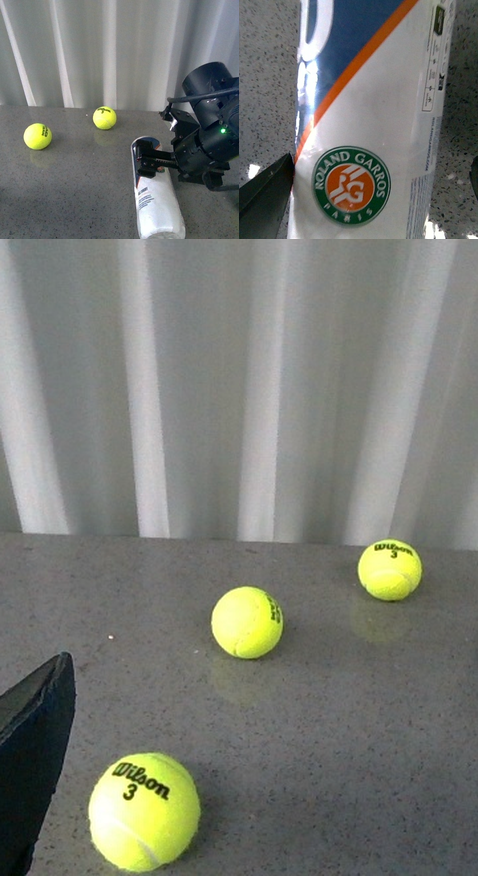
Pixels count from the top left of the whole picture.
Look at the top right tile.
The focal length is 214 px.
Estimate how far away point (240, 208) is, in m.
0.064
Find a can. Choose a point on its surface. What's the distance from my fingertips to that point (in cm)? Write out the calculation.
Where the fingertips would meet: pixel (377, 161), depth ≈ 10.0 cm
Can: pixel (371, 89), depth ≈ 7.6 cm
Forward = object depth - fingertip depth = 7.6 - 10.0 = -2.4 cm
Right of the fingertips ≈ -0.4 cm
Down from the fingertips ≈ -3.1 cm
Straight-line distance = sqrt(forward^2 + right^2 + down^2) = sqrt((-2.4)^2 + (-0.4)^2 + (-3.1)^2) = 3.9 cm
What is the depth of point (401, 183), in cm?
8.1
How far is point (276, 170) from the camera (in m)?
0.084
